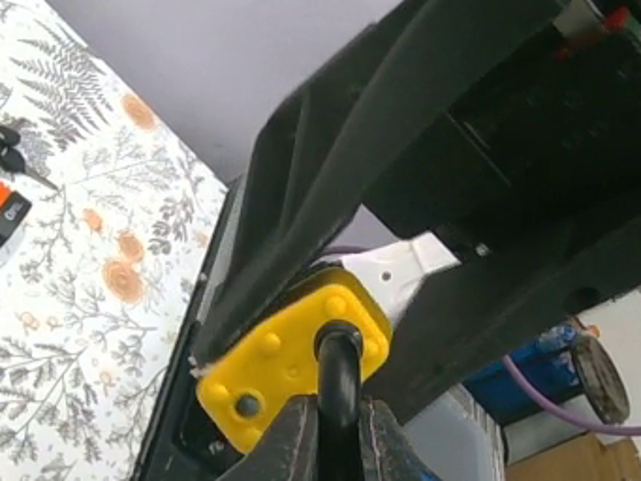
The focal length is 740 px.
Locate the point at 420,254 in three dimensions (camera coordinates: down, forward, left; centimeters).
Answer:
(1.1, 53.8, -7.3)

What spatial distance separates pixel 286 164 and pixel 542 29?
8.3 centimetres

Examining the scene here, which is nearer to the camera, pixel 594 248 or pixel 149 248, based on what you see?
pixel 594 248

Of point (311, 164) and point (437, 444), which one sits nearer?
point (311, 164)

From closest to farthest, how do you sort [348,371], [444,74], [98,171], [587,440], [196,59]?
[348,371], [444,74], [98,171], [196,59], [587,440]

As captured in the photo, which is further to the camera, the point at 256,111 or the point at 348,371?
the point at 256,111

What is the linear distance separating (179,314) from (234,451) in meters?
0.132

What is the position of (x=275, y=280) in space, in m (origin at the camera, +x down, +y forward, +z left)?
(0.010, 0.177, 0.011)

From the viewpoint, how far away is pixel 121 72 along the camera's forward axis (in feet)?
2.597

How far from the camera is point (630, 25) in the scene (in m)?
0.168

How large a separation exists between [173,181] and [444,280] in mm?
550

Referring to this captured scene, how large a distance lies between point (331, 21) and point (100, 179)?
0.278 metres

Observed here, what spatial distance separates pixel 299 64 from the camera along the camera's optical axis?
0.781m

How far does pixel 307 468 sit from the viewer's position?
10.3 cm

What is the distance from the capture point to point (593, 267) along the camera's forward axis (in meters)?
0.183

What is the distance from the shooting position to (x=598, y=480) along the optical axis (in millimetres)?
2195

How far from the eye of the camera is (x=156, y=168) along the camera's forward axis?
0.725 m

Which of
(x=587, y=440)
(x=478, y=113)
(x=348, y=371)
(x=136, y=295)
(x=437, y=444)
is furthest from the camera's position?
(x=587, y=440)

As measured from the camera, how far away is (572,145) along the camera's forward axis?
7.37 inches

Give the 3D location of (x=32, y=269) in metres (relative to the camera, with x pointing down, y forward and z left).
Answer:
(0.021, 0.530, 0.204)

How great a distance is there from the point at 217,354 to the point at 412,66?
8.1 centimetres

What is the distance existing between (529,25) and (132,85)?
0.695 meters

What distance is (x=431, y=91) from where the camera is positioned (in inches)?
6.63
